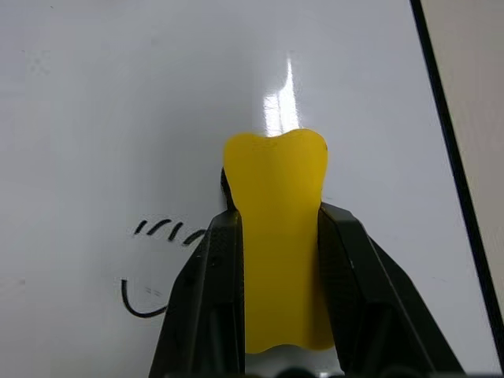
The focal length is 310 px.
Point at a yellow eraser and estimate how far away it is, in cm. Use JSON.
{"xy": [276, 173], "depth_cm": 9.6}
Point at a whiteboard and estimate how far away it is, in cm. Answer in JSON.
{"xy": [127, 94], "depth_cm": 12.3}
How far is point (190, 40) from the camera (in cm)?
13.0
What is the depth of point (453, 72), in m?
0.129
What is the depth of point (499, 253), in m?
0.110
